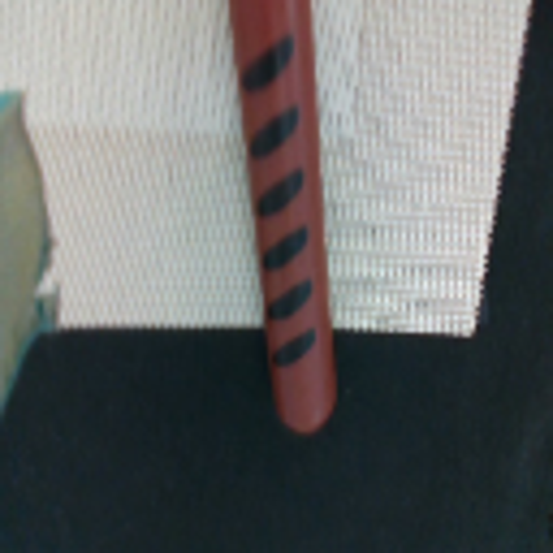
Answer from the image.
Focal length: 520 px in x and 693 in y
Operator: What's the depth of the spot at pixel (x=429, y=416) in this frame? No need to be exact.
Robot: 15cm
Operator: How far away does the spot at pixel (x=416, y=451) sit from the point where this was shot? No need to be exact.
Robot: 15cm
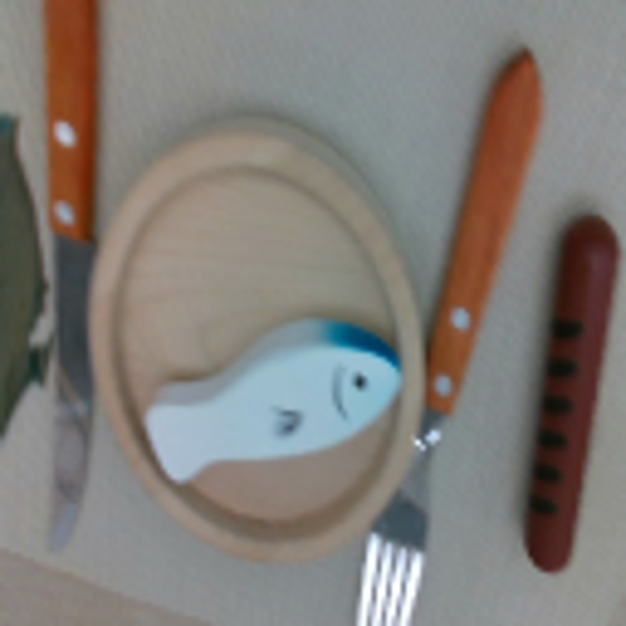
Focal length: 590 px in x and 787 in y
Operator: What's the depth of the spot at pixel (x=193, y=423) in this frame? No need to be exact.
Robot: 22cm
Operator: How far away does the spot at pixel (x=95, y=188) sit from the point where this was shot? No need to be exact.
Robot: 21cm
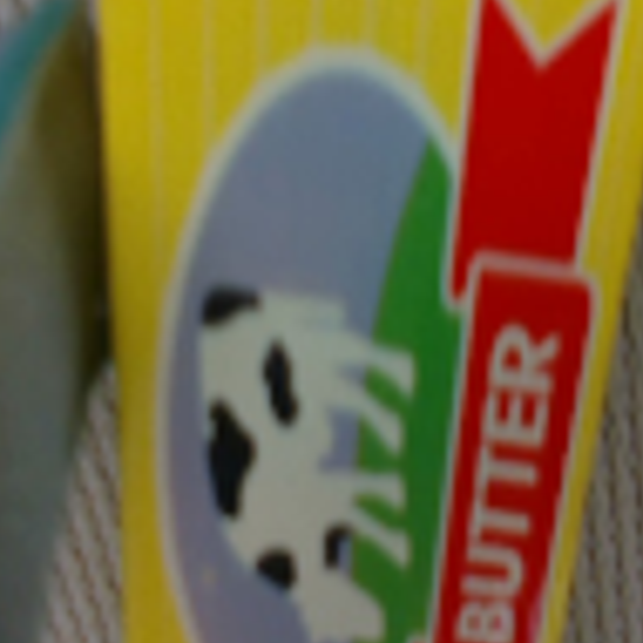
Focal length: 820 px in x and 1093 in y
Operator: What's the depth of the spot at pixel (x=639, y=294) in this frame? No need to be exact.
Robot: 12cm
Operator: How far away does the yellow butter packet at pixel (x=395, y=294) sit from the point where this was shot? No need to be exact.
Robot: 9cm
